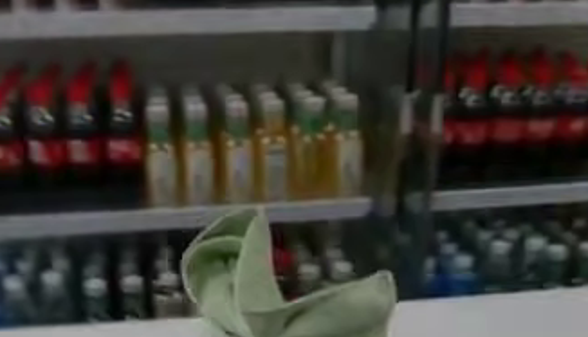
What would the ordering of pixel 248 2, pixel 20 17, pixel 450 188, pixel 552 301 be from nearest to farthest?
pixel 552 301, pixel 20 17, pixel 248 2, pixel 450 188

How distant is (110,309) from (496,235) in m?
0.861

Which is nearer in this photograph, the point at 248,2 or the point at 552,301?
the point at 552,301

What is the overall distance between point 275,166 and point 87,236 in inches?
18.94

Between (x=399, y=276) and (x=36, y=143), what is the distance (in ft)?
2.372

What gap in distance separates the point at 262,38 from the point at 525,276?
780mm

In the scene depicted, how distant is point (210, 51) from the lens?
4.455 ft

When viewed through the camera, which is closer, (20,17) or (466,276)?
(20,17)

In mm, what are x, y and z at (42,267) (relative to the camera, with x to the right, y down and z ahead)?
(-526, 206, 1178)

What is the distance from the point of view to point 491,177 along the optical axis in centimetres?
127.2

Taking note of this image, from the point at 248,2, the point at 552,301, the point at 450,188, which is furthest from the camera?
the point at 450,188

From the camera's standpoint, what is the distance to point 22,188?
3.442 feet

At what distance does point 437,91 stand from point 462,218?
0.479m

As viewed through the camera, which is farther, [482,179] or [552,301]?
[482,179]

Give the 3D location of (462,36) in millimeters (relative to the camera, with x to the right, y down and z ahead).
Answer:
(399, -314, 1497)

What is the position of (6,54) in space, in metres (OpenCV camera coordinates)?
(-0.630, -0.249, 1.252)

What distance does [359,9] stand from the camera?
1.092 m

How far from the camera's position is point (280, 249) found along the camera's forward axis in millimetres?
1205

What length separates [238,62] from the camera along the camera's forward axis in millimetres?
1382

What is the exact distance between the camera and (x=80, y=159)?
3.436ft

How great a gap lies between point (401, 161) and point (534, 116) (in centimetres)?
33.3

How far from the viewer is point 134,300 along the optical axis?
1137 mm

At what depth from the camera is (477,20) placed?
1.175 m
